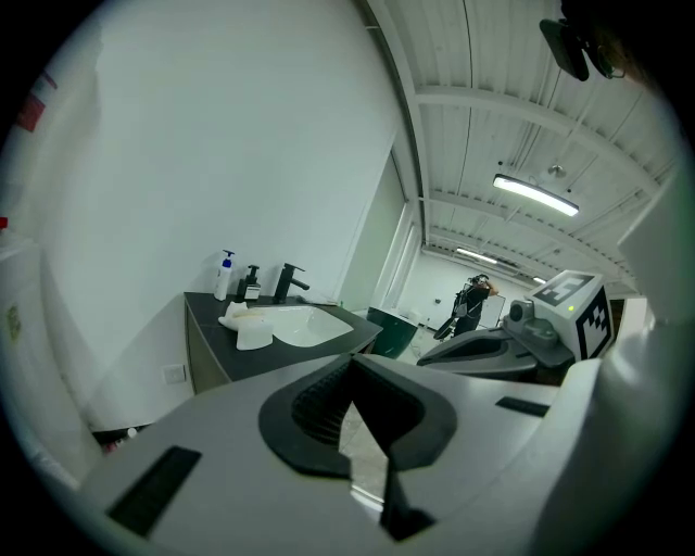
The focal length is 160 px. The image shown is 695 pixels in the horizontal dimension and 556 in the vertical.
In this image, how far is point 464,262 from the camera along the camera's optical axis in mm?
3749

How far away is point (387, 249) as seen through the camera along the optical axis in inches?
103.29

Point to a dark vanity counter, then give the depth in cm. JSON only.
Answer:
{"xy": [218, 349], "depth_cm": 27.7}

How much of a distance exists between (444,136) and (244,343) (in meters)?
2.535

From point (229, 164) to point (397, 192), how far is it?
2368mm

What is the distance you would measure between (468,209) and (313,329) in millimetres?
3118

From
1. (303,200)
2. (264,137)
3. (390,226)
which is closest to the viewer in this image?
(264,137)

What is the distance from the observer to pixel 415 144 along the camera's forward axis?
170.8 cm

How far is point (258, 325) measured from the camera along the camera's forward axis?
0.337 metres

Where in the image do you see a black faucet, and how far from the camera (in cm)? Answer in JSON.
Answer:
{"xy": [288, 283], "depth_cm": 72.8}

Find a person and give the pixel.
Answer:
(472, 305)

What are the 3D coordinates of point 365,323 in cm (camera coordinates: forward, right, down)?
(88.3, 9.6, 26.5)

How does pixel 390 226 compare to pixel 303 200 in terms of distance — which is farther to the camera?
pixel 390 226

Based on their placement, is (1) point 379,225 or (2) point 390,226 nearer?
(1) point 379,225

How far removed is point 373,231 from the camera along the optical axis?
1939 mm

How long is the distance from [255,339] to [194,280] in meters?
0.350

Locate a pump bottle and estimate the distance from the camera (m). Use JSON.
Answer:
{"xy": [225, 275], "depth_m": 0.476}

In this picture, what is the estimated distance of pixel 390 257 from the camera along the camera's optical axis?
2824 mm

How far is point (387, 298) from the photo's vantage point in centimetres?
318.2

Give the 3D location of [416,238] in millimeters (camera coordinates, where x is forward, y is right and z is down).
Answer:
(3797, 1673, -905)

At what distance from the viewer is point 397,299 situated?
4.066 meters

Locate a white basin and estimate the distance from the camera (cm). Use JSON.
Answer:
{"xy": [306, 325], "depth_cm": 82.1}
